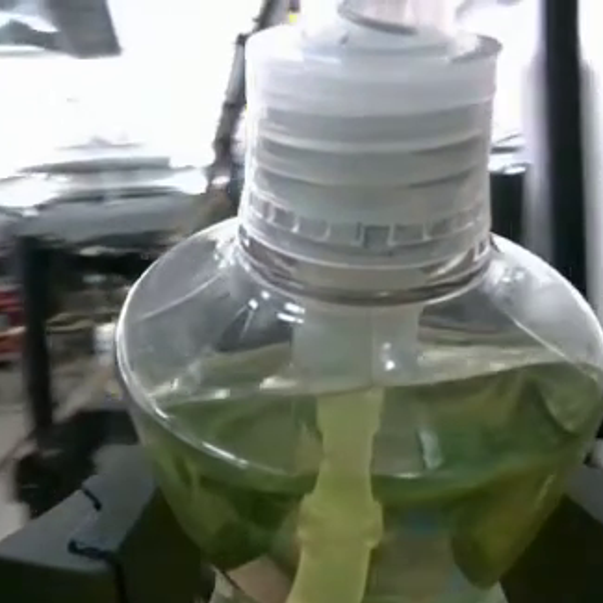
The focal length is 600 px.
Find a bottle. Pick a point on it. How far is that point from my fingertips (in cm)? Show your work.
Where the fingertips would meet: pixel (350, 444), depth ≈ 11.0 cm
Bottle: pixel (360, 351), depth ≈ 6.7 cm
Forward = object depth - fingertip depth = 6.7 - 11.0 = -4.3 cm
Right of the fingertips ≈ -0.3 cm
Down from the fingertips ≈ -1.8 cm
Total distance = sqrt(forward^2 + right^2 + down^2) = sqrt((-4.3)^2 + (-0.3)^2 + (-1.8)^2) = 4.7 cm
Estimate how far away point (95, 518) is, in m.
0.068
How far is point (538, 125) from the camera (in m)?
0.592
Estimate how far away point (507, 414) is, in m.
0.068
